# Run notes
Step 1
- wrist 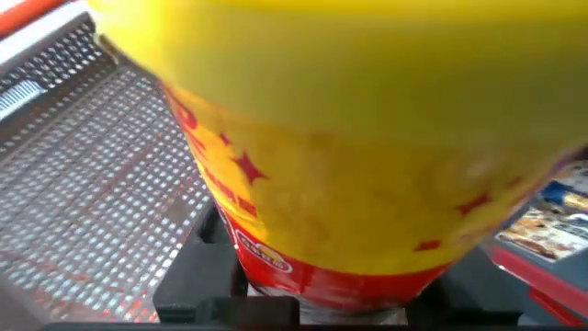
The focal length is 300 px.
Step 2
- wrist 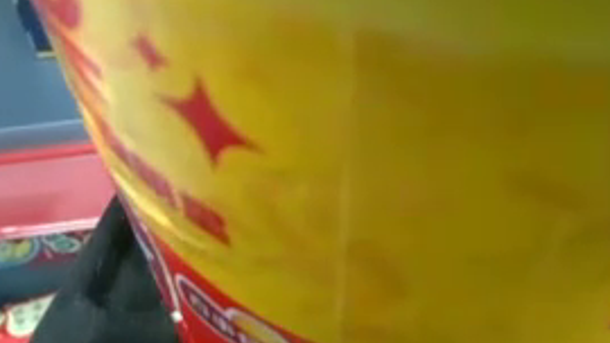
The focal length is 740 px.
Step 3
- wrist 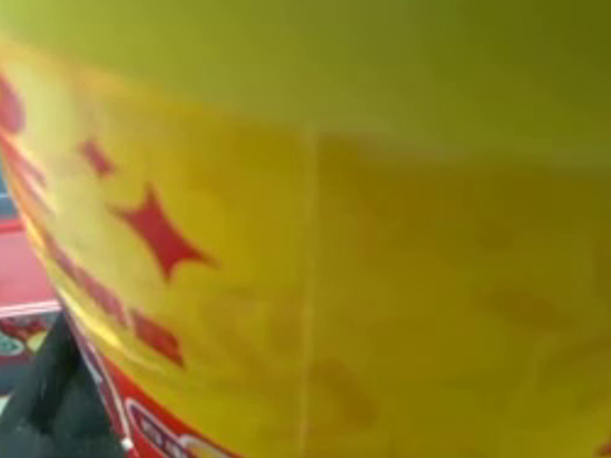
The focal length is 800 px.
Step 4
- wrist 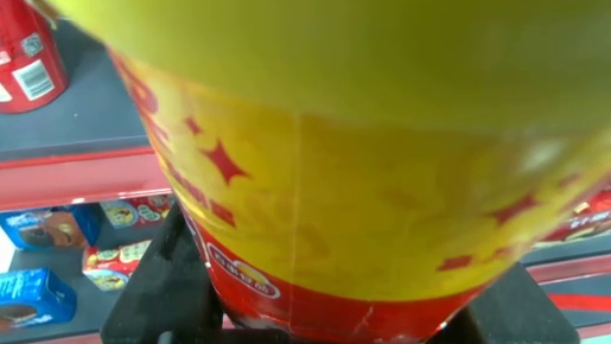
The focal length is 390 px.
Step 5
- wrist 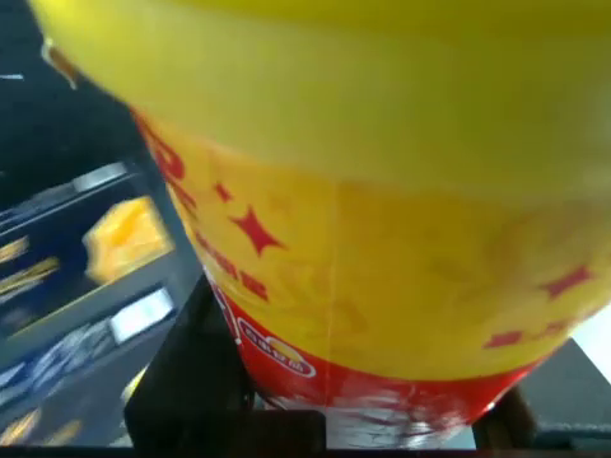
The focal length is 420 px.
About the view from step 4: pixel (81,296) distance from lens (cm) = 62
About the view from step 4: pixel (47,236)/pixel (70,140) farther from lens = pixel (47,236)
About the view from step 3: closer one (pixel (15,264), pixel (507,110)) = pixel (507,110)
